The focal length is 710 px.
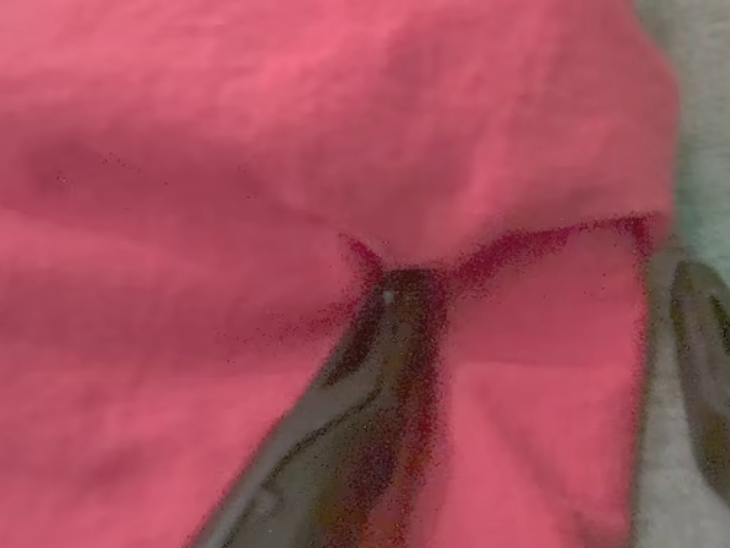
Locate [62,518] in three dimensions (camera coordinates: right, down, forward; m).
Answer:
(-0.035, 0.029, 0.098)

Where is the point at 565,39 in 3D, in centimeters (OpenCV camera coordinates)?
(2.4, -2.9, 8.3)

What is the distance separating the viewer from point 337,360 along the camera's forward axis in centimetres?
9.4

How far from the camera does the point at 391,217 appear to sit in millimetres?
89

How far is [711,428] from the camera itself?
0.074 m

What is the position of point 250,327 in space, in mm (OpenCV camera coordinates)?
(-15, 7, 104)

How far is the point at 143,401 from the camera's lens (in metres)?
0.103

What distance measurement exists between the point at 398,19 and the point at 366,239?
27 mm

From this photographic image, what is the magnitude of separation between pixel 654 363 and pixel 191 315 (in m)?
0.062

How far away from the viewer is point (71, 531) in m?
0.097

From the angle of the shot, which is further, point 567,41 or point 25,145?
point 25,145

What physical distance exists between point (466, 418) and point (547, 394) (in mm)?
11

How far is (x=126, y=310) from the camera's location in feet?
0.339

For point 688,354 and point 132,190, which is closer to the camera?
point 688,354

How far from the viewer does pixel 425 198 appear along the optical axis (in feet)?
0.286

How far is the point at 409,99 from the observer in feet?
0.278

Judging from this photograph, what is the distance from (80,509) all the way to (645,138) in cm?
8.4

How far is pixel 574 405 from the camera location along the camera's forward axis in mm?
86

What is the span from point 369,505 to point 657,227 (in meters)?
0.051

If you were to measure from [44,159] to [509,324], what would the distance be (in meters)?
0.065
